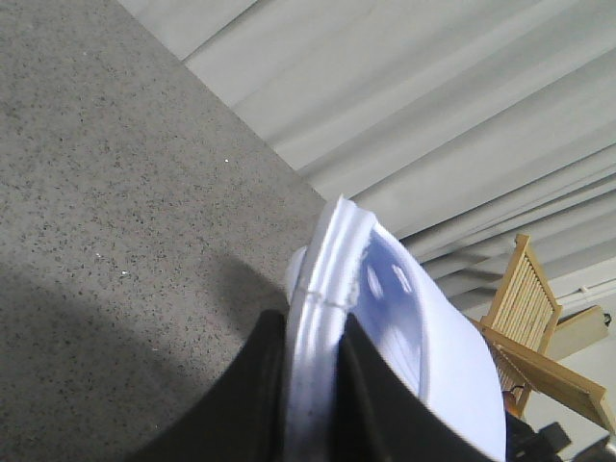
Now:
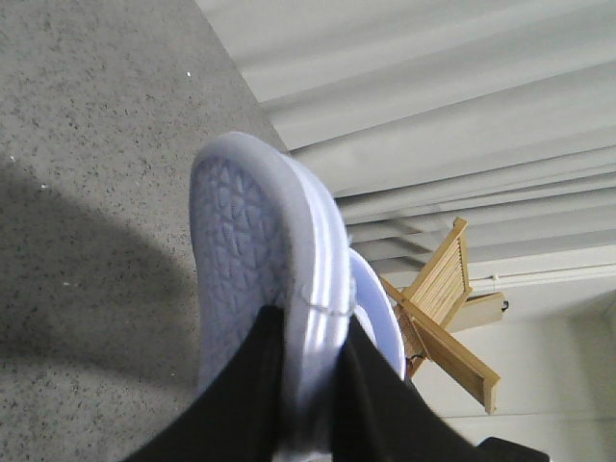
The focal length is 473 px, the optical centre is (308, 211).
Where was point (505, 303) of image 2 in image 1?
[607, 316]
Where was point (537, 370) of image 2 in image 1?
out of view
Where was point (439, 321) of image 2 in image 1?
[534, 348]
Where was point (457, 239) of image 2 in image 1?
[524, 256]
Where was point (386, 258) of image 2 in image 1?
[462, 293]
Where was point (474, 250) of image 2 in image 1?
[550, 265]
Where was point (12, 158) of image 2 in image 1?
[97, 254]
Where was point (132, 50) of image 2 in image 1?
[176, 152]
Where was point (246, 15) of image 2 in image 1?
[267, 101]
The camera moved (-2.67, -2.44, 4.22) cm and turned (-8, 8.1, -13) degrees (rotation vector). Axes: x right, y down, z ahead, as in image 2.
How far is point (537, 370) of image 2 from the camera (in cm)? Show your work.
In image 1: out of view, so can't triangulate
Estimated depth ≈ 168.9 cm
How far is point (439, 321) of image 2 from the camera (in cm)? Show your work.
In image 1: (534, 348)
Lens distortion: small
Without the rotation = (534, 348) rotated by (8, -8.1, 13) degrees = (425, 310)
Parallax in x = 425 − 439 = -14 px
Pixels from centre = 425 − 308 = 117 px
Depth = (focal length × move right − pixels from centre × move ahead) ÷ parallax = (473 × (-2.67) − 117 × 4.22) ÷ (-14) = (-1262.91 − 493.74) ÷ (-14) = -1756.65 ÷ (-14) = 125.5 cm
